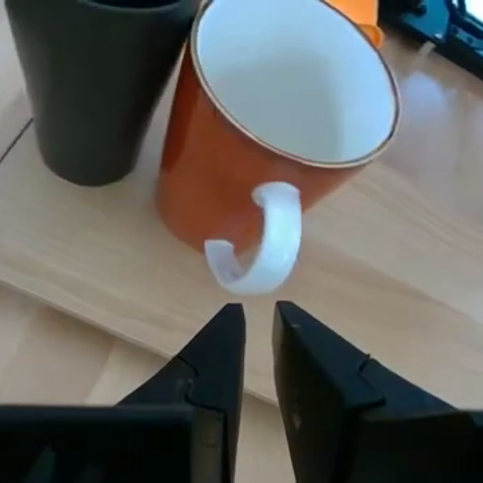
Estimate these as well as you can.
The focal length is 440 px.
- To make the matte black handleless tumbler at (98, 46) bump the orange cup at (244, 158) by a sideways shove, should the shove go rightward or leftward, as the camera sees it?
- Rightward.
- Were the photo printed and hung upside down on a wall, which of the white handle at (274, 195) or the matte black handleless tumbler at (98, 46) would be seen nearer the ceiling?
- The white handle.
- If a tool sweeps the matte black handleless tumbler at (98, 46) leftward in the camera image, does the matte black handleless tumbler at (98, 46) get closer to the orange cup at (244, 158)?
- No.
